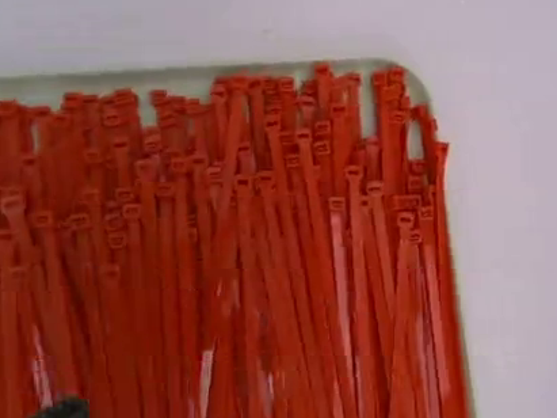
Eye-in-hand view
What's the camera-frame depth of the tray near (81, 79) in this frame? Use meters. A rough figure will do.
Maybe 0.30 m.

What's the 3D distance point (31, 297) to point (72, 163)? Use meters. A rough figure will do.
Straight line: 0.07 m.

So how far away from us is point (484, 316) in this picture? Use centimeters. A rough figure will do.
30 cm, roughly.

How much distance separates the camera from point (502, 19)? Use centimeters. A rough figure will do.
The depth is 33 cm.

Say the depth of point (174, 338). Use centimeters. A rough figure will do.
Roughly 27 cm.

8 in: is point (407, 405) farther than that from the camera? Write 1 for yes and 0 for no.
1

